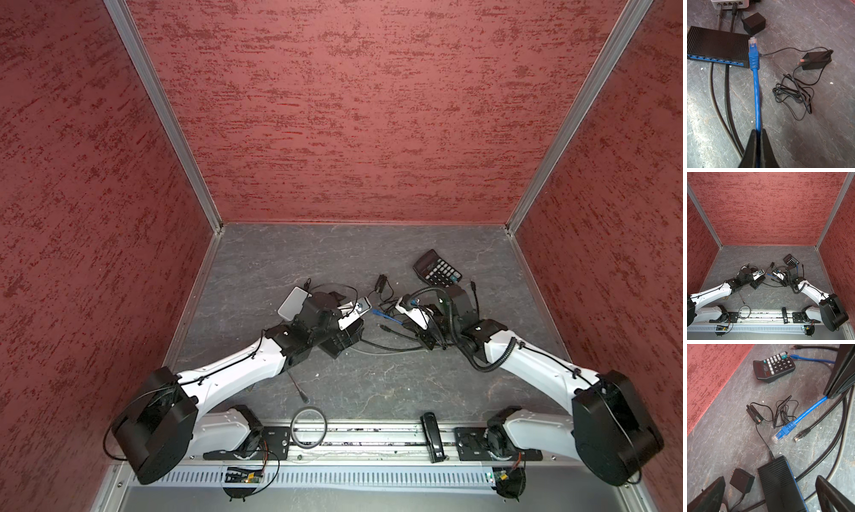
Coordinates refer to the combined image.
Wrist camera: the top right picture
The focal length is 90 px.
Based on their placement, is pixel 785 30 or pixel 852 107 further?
pixel 785 30

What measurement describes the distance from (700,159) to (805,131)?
0.641 feet

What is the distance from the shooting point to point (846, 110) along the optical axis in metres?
0.23

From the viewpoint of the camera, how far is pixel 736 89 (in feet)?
0.64

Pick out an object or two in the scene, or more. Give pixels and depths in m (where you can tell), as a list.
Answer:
- plug [753, 43]: 0.121 m
- blue cable [757, 94]

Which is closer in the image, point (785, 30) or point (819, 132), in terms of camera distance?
point (819, 132)

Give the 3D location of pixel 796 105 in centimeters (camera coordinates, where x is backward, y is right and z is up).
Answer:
(-21.3, 5.3, -4.2)

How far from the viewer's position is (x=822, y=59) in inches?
8.68

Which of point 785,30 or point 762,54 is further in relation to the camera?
point 785,30

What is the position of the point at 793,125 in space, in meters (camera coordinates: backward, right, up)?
(-0.198, 0.043, -0.077)

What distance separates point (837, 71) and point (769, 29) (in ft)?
0.67

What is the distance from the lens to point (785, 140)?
0.610ft

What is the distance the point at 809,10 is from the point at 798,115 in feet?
1.02

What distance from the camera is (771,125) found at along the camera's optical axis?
0.19m

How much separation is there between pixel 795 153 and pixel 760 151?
131 millimetres

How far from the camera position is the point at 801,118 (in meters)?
0.21

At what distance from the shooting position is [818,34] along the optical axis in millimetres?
293

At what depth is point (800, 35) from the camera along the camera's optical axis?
10.96 inches
